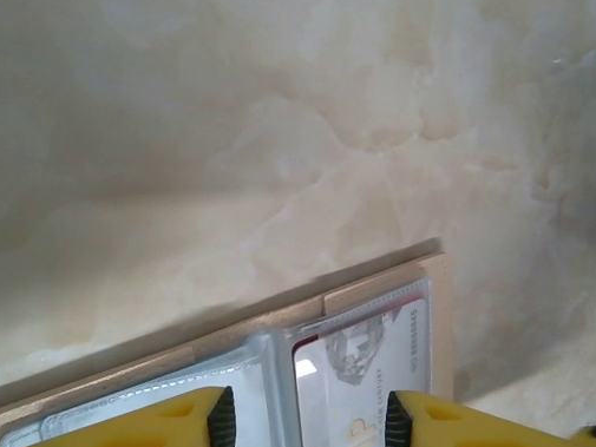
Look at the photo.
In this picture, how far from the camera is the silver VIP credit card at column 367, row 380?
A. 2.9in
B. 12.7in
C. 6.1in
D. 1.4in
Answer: C. 6.1in
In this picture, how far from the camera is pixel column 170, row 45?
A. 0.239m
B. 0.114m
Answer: B. 0.114m
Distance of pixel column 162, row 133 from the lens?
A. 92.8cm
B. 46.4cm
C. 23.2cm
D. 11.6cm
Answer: D. 11.6cm
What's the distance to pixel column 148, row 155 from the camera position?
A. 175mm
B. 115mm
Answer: B. 115mm
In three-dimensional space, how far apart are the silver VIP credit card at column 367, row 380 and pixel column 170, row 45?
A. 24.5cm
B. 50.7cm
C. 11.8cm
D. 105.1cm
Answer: C. 11.8cm
